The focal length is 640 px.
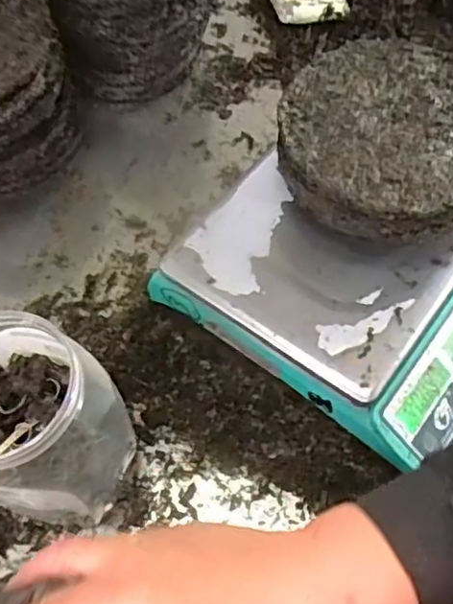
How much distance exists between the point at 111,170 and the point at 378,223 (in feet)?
1.305

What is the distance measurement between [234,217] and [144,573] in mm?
422

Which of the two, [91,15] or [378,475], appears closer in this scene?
[378,475]

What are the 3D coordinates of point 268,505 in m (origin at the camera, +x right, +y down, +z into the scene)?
(0.040, 0.193, 0.608)

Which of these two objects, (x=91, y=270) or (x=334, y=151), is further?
(x=91, y=270)

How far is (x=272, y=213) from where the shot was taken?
63.8cm

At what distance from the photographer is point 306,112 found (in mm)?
594

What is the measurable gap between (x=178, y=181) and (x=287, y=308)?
0.293 metres

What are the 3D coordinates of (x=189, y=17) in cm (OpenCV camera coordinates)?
(-4.6, -36.0, 81.3)

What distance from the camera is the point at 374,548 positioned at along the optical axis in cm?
26.3

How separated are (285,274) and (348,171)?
112 millimetres

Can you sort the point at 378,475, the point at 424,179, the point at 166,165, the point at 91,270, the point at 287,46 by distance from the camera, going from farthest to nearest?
the point at 287,46 → the point at 166,165 → the point at 91,270 → the point at 378,475 → the point at 424,179

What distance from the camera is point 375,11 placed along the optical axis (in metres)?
0.911

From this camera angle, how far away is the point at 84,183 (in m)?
0.806

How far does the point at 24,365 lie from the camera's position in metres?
0.543

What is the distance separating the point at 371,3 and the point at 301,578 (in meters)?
0.873

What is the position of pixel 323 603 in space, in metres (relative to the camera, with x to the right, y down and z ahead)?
(0.038, 0.118, 0.252)

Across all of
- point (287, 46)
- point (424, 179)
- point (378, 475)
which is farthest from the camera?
point (287, 46)

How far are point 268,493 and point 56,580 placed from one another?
14.28 inches

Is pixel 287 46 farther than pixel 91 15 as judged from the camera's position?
Yes

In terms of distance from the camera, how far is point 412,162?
1.847ft

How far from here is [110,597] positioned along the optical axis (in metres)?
0.251

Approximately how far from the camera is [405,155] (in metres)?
0.567
